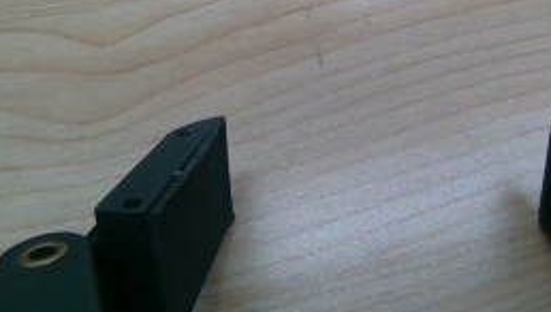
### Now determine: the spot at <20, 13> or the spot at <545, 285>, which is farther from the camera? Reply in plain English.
The spot at <20, 13> is deeper.

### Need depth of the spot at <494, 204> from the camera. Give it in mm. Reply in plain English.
Maybe 103 mm.

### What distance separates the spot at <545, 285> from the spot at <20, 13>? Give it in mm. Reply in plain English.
Close to 158 mm.

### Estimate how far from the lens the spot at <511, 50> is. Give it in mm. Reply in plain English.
119 mm or so.

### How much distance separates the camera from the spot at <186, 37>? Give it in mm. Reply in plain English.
134 mm or so.

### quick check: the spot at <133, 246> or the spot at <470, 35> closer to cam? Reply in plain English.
Closer: the spot at <133, 246>

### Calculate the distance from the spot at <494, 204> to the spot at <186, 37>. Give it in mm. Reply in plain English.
Roughly 93 mm.

